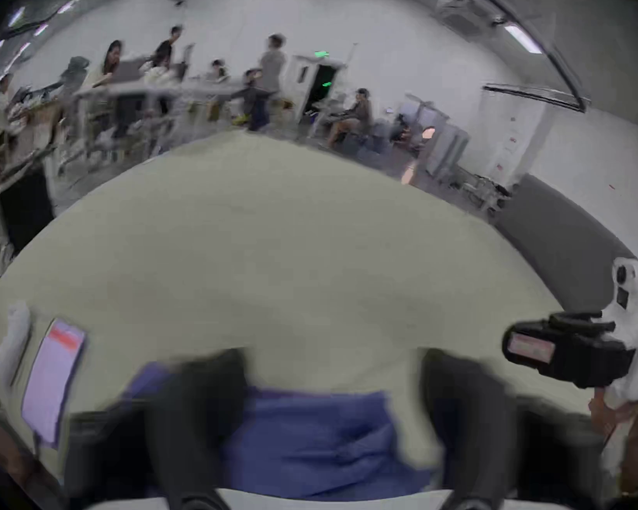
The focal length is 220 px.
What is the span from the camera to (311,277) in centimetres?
38.0

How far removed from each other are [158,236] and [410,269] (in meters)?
0.53

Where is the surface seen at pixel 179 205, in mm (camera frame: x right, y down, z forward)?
(-303, -104, 411)

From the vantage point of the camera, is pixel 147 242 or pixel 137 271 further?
pixel 147 242

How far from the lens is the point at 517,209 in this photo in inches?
42.62

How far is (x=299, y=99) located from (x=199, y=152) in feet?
21.08

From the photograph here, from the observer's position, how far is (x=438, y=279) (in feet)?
1.64

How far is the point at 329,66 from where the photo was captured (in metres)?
4.79

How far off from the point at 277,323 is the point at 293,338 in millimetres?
30

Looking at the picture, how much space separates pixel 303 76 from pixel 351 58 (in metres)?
1.50

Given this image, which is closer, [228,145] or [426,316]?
[426,316]

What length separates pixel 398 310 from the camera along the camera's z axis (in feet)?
1.23

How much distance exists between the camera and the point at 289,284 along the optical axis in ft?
1.15

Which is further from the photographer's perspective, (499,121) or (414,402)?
(499,121)

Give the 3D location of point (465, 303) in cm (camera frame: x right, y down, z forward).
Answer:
(35.7, 12.1, 45.4)

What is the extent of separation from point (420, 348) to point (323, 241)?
28.6 cm

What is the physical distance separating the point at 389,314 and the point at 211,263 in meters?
0.31

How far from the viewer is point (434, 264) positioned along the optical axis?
0.55 metres

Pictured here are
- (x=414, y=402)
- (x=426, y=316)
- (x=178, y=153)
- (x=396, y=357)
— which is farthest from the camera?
(x=178, y=153)

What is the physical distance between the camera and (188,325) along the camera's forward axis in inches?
9.58

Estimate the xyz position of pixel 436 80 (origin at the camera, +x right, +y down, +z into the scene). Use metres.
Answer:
(3.550, -5.399, 4.700)

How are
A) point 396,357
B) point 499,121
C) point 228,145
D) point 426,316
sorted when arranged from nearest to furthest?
1. point 396,357
2. point 426,316
3. point 228,145
4. point 499,121

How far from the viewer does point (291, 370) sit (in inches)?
9.68
